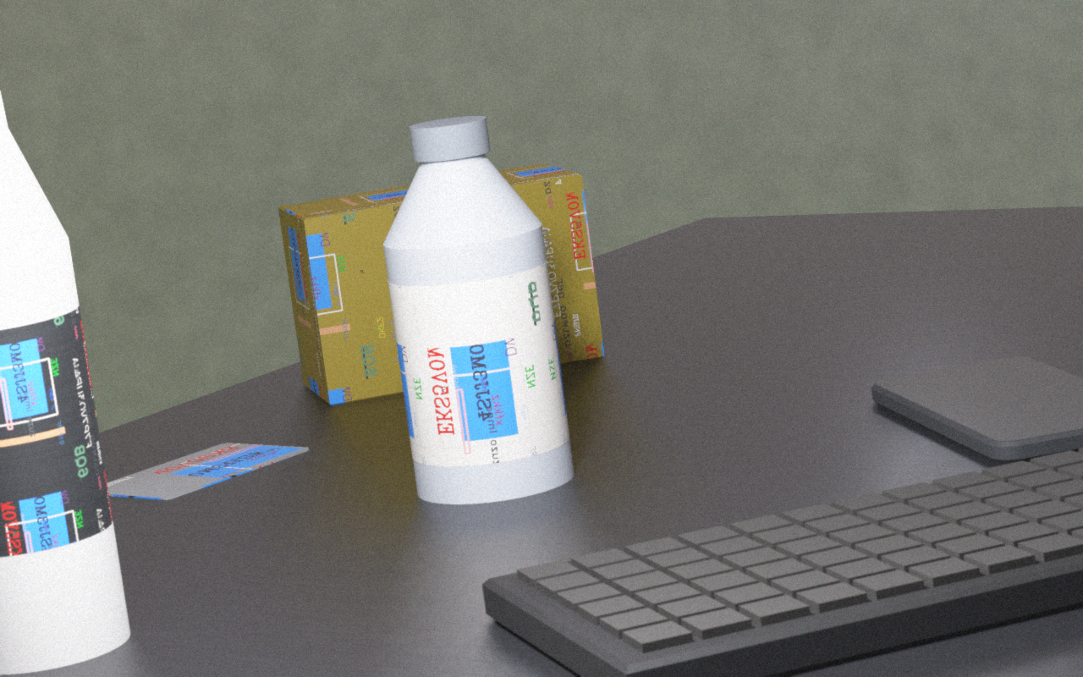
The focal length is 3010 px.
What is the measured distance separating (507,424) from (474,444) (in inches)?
0.59

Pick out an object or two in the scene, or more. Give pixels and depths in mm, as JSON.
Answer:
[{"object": "bottle", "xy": [475, 326], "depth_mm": 1146}]

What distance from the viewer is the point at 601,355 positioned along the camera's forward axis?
1423 millimetres

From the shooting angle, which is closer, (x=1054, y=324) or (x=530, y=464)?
(x=530, y=464)

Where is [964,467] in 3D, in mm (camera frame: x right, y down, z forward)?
(156, 48, 1115)

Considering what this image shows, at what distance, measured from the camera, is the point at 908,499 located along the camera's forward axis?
3.315ft

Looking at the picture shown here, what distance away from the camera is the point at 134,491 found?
49.50 inches

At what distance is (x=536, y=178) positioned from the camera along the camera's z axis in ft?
4.641

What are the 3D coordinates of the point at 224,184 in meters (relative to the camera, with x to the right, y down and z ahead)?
(-0.469, -0.228, 4.464)

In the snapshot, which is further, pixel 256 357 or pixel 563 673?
pixel 256 357

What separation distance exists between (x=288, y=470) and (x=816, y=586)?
396 mm

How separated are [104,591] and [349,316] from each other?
0.392 m

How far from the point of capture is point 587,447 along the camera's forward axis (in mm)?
1233

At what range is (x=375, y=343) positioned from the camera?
1.392m

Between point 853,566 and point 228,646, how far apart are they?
0.213m

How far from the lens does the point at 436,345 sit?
1151 millimetres

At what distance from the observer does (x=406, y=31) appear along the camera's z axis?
171.99 inches

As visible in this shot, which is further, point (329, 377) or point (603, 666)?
point (329, 377)
